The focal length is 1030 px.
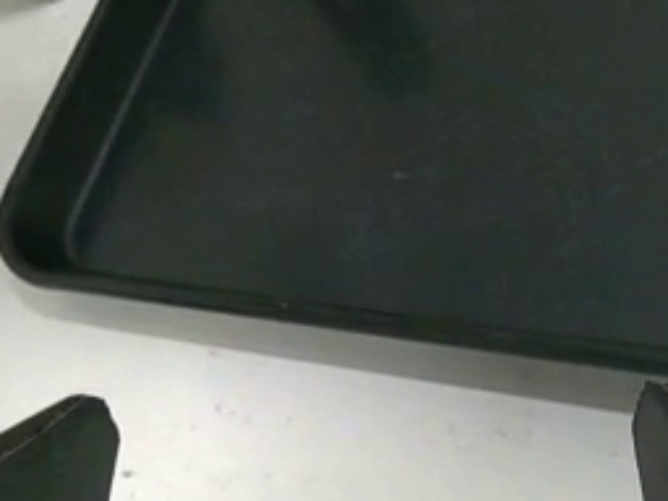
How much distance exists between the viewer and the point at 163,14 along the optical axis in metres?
0.450

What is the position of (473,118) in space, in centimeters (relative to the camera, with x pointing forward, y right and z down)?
(35.2, 4.8, -4.5)

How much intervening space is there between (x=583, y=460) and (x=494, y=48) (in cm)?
15.5

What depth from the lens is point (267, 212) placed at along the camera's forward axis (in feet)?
1.221

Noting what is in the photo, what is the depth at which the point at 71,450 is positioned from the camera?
0.132m

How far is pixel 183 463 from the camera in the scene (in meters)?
0.337

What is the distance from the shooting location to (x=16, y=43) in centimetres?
49.4

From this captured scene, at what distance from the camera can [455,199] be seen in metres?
0.339

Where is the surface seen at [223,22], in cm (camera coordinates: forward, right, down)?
(43.5, -4.6, -9.5)

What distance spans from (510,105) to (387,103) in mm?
48

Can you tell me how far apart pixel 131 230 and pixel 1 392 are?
0.077 meters

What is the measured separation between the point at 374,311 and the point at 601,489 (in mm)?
85

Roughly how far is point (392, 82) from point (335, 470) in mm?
146

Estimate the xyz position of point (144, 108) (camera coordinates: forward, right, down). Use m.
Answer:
(0.430, -0.077, -0.058)

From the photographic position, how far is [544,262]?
312mm

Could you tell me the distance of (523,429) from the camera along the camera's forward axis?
0.291 m

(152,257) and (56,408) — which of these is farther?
(152,257)

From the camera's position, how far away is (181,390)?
35.2 centimetres

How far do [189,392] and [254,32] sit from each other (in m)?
0.156
